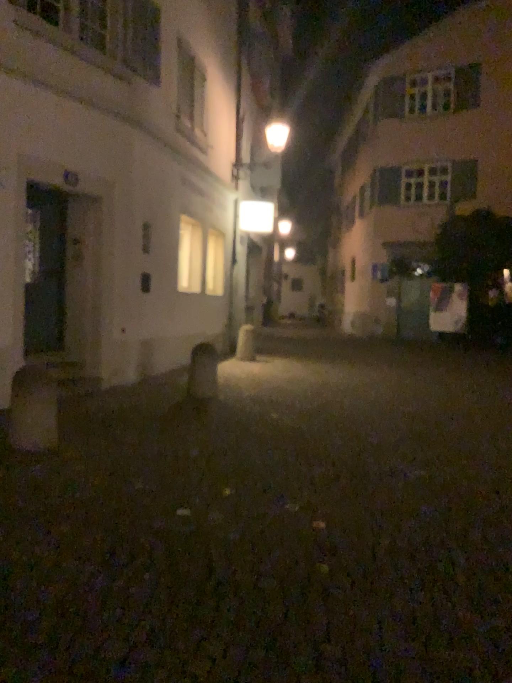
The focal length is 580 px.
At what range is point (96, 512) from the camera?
3598mm

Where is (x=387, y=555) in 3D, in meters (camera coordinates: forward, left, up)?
(3.28, -0.75, -1.25)

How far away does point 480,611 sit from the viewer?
2768 millimetres

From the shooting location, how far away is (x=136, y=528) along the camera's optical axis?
3416mm

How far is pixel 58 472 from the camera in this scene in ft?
13.8

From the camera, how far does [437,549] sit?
3.38 metres

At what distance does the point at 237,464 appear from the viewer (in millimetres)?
4707

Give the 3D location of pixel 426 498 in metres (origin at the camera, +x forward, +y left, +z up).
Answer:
(4.20, -1.25, -1.20)

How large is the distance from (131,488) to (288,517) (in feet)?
3.70

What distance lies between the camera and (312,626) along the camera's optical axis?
2543mm

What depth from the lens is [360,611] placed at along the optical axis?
2699 mm

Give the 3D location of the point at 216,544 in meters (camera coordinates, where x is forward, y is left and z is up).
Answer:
(3.28, 0.22, -1.19)

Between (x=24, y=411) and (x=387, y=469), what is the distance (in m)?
3.03

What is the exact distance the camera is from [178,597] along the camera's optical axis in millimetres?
2727
